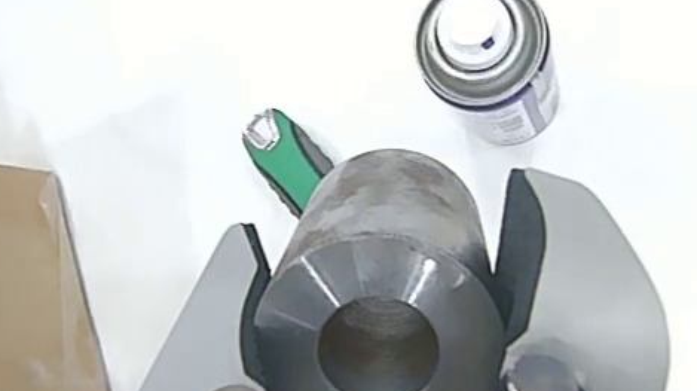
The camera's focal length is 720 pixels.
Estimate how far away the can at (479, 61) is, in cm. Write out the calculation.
Actual size ≈ 4.4 cm
Opposite edges: (419, 71), (551, 51)
Apparent size = √((551 − 419)² + (71 − 51)²) = 134 px
Depth = focal length × actual size / apparent size = 720 × 4.4 / 134 = 23.6 cm
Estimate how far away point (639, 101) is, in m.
0.31
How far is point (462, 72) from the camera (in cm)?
23.2
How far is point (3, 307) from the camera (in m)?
0.32
